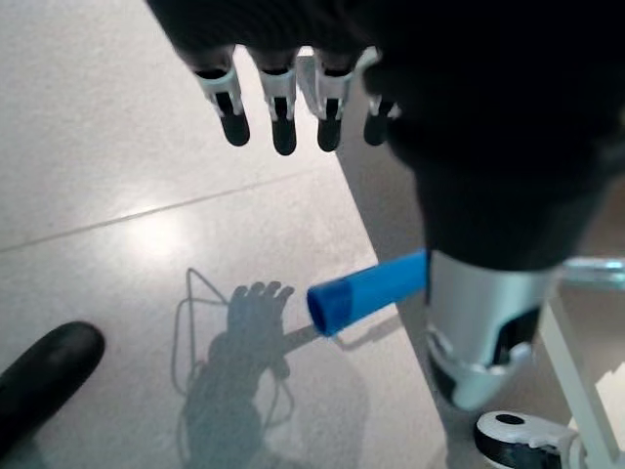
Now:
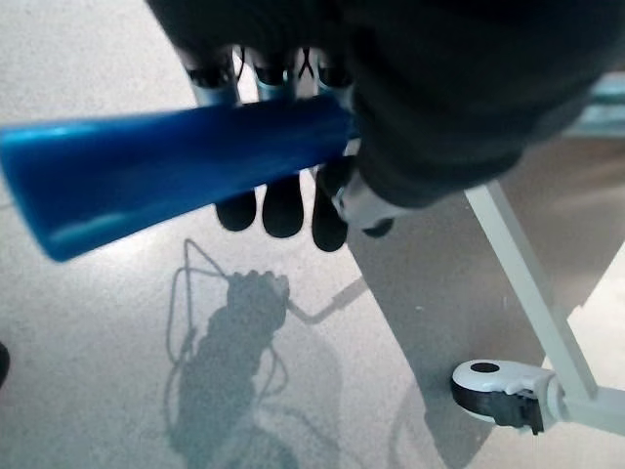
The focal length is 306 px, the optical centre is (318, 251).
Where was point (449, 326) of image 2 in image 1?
hidden
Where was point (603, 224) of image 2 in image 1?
out of view
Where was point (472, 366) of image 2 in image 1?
[497, 417]
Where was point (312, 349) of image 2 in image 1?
[347, 376]
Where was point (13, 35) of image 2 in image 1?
[140, 84]
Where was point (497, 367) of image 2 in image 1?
[522, 421]
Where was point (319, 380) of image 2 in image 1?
[350, 407]
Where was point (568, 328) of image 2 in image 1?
[596, 393]
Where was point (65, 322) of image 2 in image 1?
[150, 323]
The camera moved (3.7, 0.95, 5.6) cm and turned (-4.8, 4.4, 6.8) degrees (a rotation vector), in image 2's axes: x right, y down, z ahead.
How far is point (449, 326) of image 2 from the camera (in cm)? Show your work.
In image 1: hidden, so can't triangulate
Depth: about 55.8 cm
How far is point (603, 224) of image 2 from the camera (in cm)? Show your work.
In image 1: out of view, so can't triangulate
Depth: about 90.7 cm
